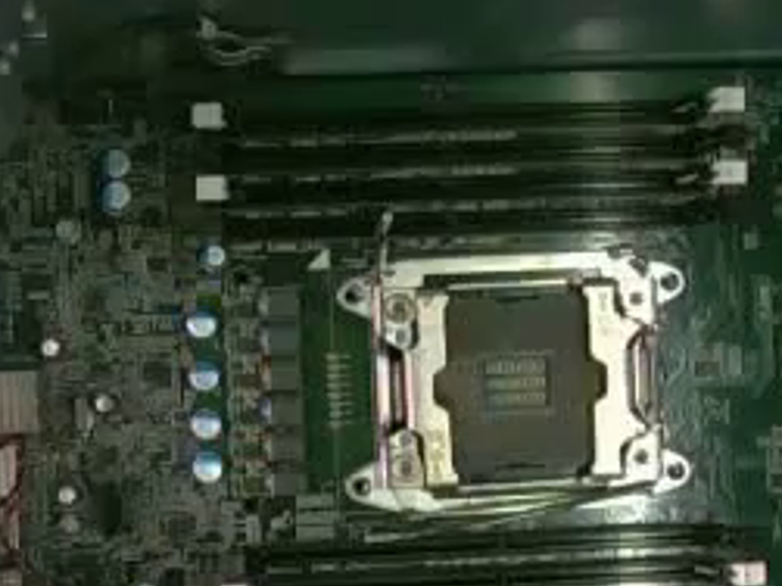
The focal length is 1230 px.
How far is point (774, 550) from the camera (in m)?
0.367
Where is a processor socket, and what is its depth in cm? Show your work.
Location: (515, 363)
Edge pixels: (375, 386), (652, 376)
Apparent size = sqrt((652 - 375)^2 + (386 - 376)^2) = 277 px
Actual size ≈ 8.2 cm
Distance from the camera = focal length * actual size / apparent size = 1230 * 8.2 / 277 = 36.4 cm
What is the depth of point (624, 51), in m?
0.347
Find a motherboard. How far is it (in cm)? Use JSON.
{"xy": [453, 500], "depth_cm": 36.0}
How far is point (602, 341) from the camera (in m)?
0.358
